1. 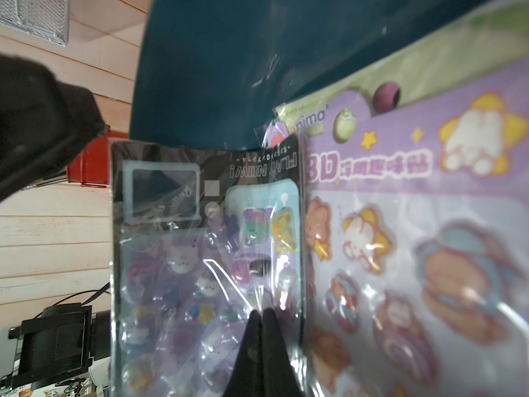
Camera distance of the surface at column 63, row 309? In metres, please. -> 0.300 m
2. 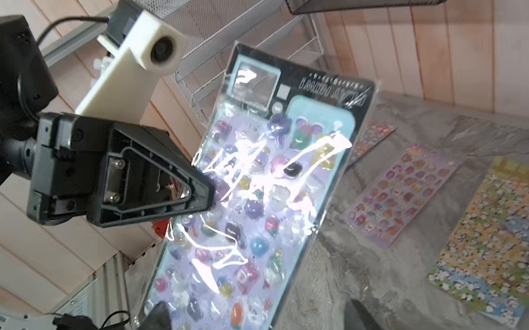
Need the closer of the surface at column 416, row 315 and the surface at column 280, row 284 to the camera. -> the surface at column 280, row 284
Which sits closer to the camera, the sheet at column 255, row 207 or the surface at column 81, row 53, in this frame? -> the sheet at column 255, row 207
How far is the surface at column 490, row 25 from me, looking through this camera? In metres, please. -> 0.480 m
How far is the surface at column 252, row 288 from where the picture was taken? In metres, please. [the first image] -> 0.118 m
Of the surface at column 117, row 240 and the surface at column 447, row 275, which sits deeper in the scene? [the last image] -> the surface at column 117, row 240
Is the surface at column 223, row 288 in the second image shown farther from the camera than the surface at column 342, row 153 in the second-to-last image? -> yes
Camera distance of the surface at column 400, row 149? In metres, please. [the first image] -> 0.062 m
